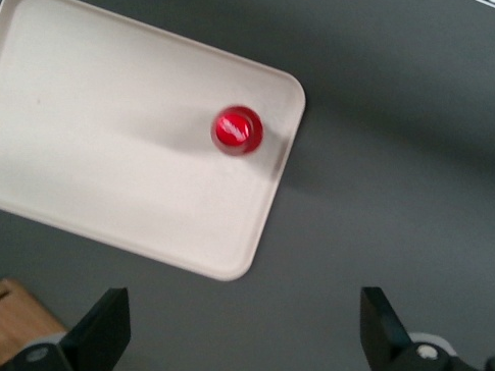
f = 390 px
**In which horizontal direction must the tray at x=88, y=119 be translated to be centred in the frame?**
right

**which direction does the tray at x=88, y=119 need to be dragged to reach the coke bottle, right or left?**
right

**Is the measured width of the coke bottle below 8 cm? True or false?**
true

